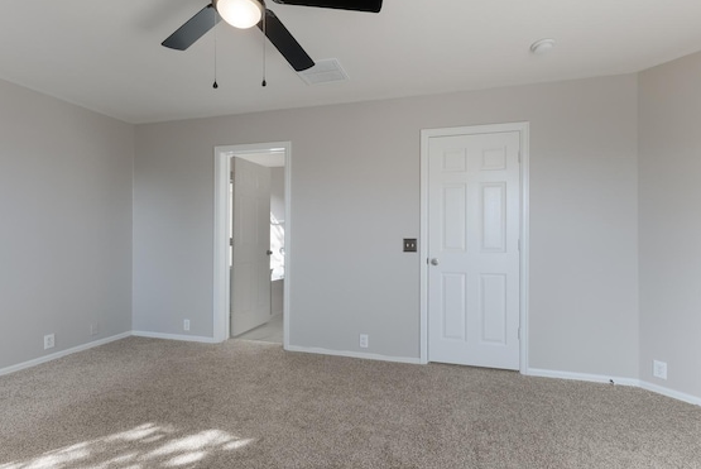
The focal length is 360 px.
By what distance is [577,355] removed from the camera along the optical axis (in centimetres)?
284

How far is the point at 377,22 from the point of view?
2.16 meters

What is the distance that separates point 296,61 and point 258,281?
3.17m

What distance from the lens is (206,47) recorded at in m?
2.49

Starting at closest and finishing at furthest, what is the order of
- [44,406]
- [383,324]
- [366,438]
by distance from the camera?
[366,438]
[44,406]
[383,324]

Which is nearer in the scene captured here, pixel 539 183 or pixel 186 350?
pixel 539 183

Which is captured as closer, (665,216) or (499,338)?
(665,216)

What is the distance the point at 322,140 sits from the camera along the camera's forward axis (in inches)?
139

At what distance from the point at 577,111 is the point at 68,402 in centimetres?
435

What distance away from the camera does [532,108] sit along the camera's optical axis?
2957 mm

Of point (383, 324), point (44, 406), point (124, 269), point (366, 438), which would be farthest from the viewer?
point (124, 269)

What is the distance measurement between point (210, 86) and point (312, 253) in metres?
1.74

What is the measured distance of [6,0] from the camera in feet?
6.65

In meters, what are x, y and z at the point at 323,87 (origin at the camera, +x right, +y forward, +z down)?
(-0.23, 3.13, -1.27)

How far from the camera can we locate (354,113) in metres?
3.43

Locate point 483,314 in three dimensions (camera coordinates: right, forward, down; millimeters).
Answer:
(1153, 3094, 693)

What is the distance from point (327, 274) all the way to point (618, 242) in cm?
245

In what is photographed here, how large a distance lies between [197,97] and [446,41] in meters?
2.31

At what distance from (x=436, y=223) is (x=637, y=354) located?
1.83 metres

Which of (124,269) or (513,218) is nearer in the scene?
(513,218)

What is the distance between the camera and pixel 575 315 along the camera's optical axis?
2.85 meters

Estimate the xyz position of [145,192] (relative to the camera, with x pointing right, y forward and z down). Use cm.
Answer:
(-231, 414, -47)

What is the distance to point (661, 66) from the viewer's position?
2572 mm
